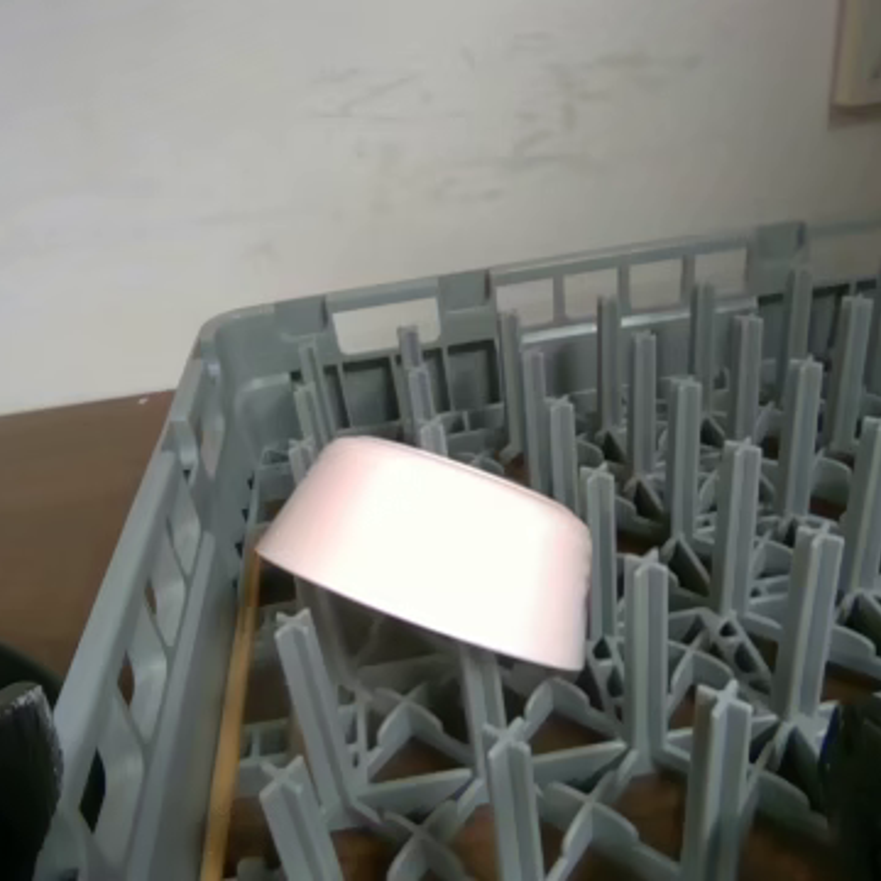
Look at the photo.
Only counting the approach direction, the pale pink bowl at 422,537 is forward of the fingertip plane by 13.0 centimeters.
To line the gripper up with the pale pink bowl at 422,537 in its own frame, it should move 0.3 centimeters left and 5.3 centimeters down.
